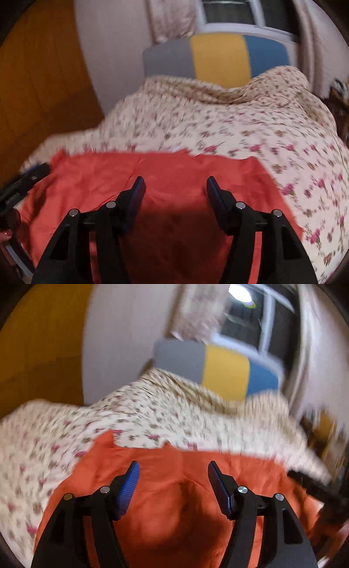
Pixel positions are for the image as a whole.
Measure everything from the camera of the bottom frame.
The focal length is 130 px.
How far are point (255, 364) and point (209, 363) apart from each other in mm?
461

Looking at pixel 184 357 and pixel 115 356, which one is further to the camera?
pixel 115 356

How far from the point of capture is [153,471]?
206mm

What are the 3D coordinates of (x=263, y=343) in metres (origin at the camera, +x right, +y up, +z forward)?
(0.984, 0.969, 1.019)

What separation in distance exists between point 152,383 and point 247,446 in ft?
2.502

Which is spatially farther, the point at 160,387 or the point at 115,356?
the point at 115,356

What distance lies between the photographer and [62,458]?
8.82 inches

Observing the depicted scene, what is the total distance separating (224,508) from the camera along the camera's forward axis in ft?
0.237

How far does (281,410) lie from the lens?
92.0cm

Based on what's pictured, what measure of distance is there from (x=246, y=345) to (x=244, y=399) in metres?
0.790

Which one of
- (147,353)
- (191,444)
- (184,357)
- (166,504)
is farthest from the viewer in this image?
(147,353)

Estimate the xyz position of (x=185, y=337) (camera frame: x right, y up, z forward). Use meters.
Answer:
(0.091, 0.804, 0.963)

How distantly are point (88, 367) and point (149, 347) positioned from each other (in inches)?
31.58

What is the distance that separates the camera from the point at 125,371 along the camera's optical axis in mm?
1280

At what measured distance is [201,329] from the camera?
0.893 m

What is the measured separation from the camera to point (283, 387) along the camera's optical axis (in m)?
1.173

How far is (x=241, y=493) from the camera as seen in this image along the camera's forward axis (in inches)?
2.79
